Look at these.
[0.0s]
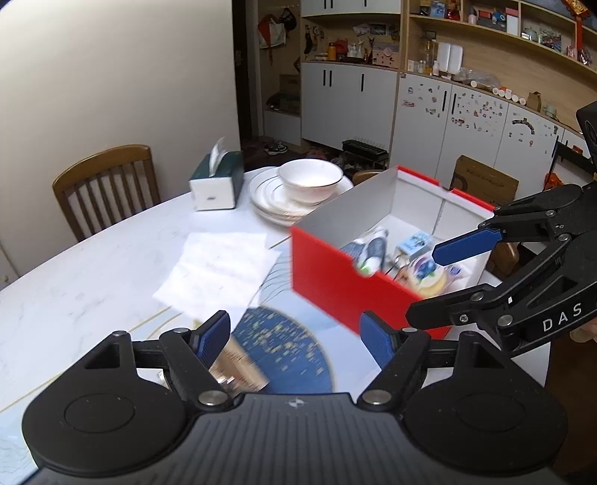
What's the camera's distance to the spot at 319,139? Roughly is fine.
252 cm
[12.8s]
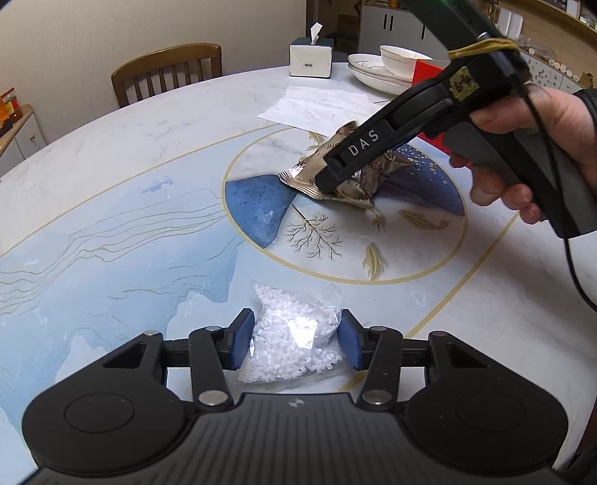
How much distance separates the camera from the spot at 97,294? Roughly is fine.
18 cm
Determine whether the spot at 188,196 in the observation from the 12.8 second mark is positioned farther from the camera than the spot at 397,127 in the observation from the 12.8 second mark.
yes
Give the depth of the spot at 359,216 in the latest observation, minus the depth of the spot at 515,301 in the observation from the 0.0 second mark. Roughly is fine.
13 cm
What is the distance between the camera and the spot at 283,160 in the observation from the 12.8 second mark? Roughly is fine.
29 cm
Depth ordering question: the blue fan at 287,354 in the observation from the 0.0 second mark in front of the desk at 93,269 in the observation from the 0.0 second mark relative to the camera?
yes
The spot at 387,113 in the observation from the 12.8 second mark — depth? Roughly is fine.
13 cm
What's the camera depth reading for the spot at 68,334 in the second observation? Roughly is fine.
15 cm
